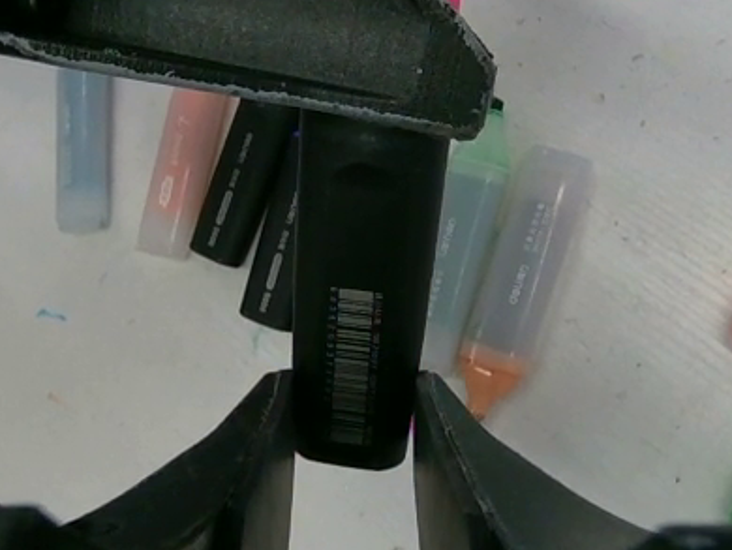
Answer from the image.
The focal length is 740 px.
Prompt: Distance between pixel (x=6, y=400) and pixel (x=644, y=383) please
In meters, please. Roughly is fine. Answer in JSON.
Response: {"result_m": 0.27}

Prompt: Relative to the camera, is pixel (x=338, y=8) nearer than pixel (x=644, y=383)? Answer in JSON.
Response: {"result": true}

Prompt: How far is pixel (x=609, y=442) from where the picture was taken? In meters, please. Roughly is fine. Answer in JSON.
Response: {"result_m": 0.25}

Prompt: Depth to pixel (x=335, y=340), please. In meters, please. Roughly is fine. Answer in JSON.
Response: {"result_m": 0.14}

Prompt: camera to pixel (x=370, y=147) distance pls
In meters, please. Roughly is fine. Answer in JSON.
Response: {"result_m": 0.13}

